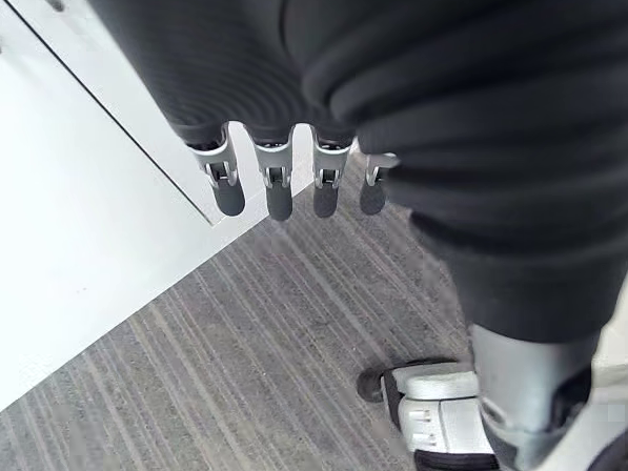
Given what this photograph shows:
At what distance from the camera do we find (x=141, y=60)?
7.5cm

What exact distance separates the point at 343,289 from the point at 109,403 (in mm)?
471

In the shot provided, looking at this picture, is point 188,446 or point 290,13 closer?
point 290,13

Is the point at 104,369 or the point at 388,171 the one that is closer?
the point at 388,171

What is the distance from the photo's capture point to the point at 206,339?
1.983 feet

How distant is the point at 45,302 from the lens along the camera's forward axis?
45.5cm

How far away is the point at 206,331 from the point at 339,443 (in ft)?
1.012

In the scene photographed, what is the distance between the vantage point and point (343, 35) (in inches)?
2.20

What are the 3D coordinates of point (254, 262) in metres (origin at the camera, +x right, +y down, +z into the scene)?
(-0.118, 0.054, 0.641)

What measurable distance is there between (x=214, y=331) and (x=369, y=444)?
1.113ft

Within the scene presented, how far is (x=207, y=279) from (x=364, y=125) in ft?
2.026

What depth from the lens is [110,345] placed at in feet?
2.033

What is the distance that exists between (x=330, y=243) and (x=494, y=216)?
1.880ft

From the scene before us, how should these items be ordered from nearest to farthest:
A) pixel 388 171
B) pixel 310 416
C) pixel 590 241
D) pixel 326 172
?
1. pixel 590 241
2. pixel 388 171
3. pixel 326 172
4. pixel 310 416

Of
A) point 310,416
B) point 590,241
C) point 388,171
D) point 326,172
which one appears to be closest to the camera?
point 590,241

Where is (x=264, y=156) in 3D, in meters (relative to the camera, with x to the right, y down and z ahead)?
(-0.022, -0.035, 0.144)

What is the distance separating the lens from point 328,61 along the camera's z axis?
63 mm

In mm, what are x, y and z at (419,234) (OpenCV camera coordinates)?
(28, 0, 84)

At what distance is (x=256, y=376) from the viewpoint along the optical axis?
0.574 m

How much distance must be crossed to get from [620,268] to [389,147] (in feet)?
0.185

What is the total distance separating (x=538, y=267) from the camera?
6.3 cm

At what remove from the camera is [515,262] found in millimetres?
65
